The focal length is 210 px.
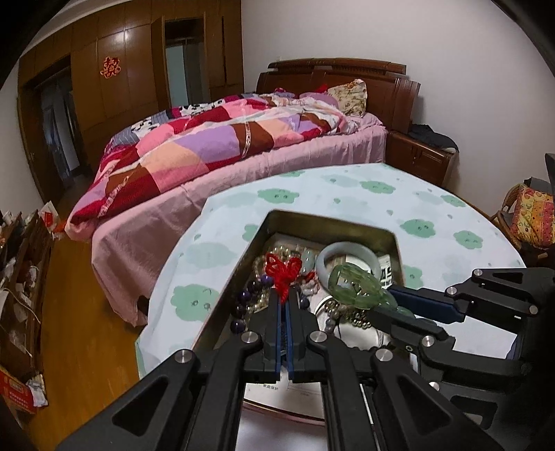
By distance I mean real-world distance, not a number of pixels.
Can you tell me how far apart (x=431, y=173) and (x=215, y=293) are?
1.62 m

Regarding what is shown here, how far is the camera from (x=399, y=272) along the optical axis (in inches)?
7.12

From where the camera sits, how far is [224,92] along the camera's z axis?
2.67m

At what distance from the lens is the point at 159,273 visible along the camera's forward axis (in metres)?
0.73

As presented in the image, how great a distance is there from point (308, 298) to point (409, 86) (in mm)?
1846

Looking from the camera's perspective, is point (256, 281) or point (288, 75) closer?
point (256, 281)

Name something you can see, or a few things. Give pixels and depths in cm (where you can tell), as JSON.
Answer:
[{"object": "patterned cushion", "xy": [530, 218]}, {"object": "red knotted cord", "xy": [283, 271]}, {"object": "bed", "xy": [242, 146], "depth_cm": 83.4}, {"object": "bedside cabinet", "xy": [416, 156], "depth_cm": 124.6}, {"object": "round table", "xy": [433, 207], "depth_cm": 32.0}]

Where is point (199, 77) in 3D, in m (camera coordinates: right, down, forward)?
(-1.235, -2.473, 2.405)

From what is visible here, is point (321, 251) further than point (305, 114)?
No

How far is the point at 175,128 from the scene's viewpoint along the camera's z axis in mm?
859

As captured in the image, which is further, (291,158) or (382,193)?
(291,158)

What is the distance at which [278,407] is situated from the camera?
123 mm

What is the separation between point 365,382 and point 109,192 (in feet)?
2.78

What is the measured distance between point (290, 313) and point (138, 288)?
821 mm

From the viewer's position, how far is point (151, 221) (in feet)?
2.07

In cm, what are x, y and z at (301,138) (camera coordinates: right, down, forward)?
(11.4, -52.4, 102.6)

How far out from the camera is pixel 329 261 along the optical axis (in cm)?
24.4

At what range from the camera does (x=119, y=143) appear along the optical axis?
43.58 inches
